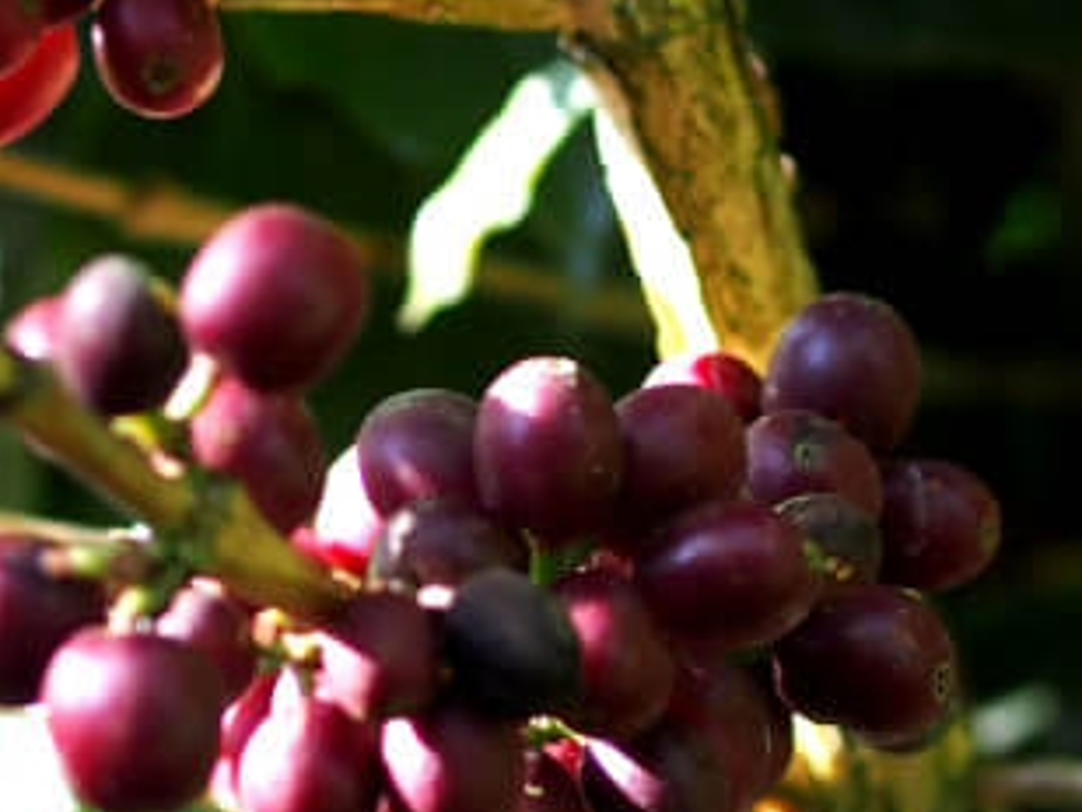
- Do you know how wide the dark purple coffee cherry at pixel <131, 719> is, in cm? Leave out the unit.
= 1.4
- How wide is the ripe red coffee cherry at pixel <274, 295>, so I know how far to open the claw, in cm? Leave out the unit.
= 1.4
